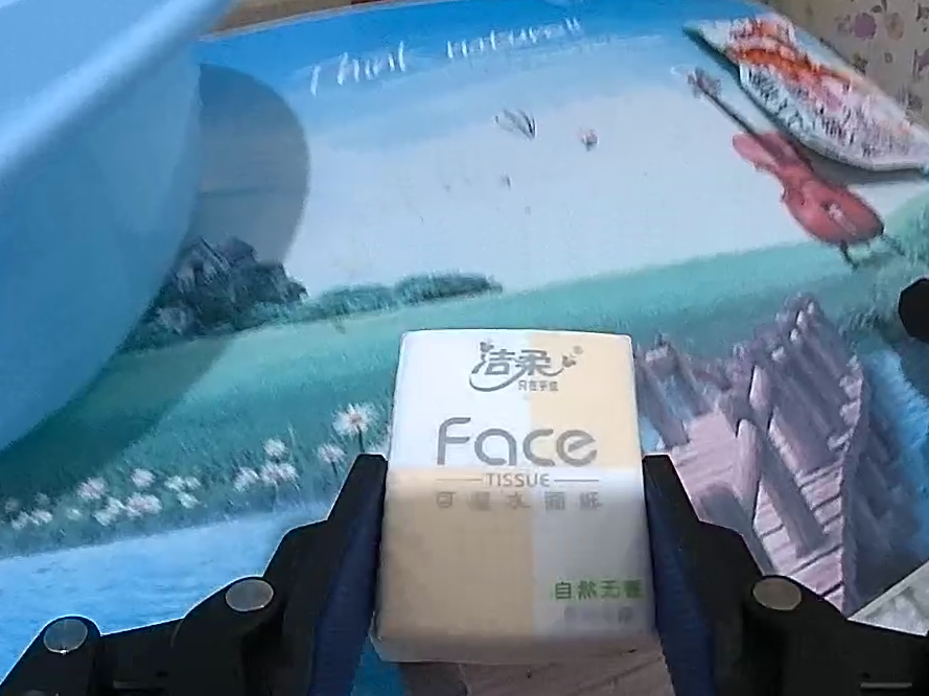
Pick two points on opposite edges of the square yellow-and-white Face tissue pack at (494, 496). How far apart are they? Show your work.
Physical size ≈ 4.4 cm
Edges: (386, 496), (643, 496)
Size in pixels = 643 − 386 = 257 px
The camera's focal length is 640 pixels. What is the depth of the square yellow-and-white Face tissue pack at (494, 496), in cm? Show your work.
Distance = focal length × physical size / size in pixels = 640 × 4.4 / 257 = 11.0 cm
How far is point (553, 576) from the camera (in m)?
0.096
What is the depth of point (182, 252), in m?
0.195
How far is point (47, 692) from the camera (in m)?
0.050
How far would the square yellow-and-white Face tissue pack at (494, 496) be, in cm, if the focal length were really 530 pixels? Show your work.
Distance = focal length × physical size / size in pixels = 530 × 4.4 / 257 = 9.1 cm
